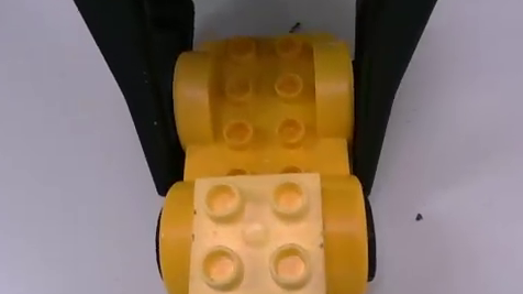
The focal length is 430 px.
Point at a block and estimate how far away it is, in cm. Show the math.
Pixel: (257, 256)
Endpoints: (190, 276), (324, 272)
Size in pixels = sqrt((324 - 190)^2 + (276 - 272)^2) = 134 px
Real size ≈ 3.1 cm
Depth = focal length * real size / size in pixels = 430 * 3.1 / 134 = 9.9 cm
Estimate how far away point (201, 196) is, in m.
0.106
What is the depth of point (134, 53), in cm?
11.6
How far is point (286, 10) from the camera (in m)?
0.184
